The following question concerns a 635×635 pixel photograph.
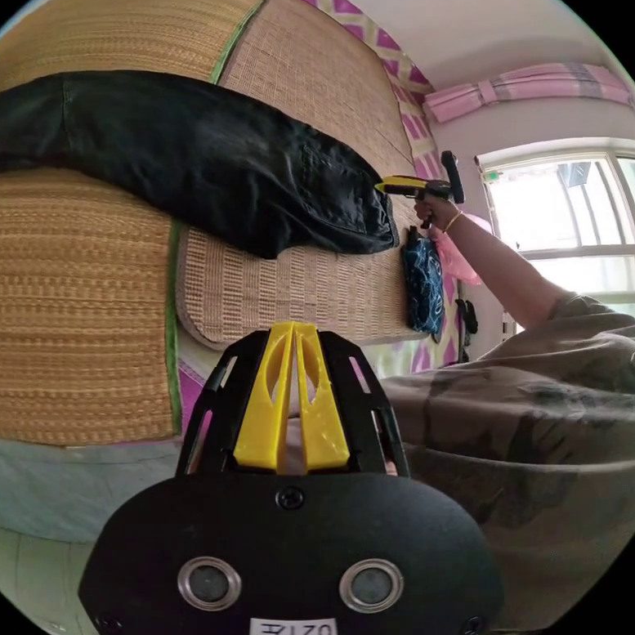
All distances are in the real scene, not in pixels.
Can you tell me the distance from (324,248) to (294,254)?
9.3cm

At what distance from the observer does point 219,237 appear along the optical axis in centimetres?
33.6

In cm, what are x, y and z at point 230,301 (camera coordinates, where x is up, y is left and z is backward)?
(2.6, 14.3, -36.1)

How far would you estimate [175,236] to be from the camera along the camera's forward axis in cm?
29.5

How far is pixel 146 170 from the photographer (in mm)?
235

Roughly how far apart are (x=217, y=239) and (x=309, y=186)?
9.51 inches

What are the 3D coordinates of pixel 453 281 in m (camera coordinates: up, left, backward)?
(0.228, -0.861, -1.318)

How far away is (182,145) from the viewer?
0.272 m

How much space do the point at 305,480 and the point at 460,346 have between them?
5.442 ft

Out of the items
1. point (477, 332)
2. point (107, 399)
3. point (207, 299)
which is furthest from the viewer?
point (477, 332)

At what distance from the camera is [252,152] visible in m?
0.371

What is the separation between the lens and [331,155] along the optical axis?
50.5 centimetres

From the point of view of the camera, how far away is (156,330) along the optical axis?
0.901 ft

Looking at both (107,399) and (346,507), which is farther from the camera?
(107,399)

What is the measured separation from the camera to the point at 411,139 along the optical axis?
3.585 ft

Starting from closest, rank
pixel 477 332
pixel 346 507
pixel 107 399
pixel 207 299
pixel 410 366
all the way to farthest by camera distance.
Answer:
pixel 346 507, pixel 107 399, pixel 207 299, pixel 410 366, pixel 477 332

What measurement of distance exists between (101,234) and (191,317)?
0.600 ft

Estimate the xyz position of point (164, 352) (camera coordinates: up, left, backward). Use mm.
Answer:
(-50, 217, -281)

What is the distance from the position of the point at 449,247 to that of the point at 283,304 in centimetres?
95.1

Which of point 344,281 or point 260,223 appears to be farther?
point 344,281

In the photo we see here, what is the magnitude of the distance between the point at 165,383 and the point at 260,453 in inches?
11.67

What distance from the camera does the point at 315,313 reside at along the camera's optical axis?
19.71 inches

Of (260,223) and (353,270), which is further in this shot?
(353,270)
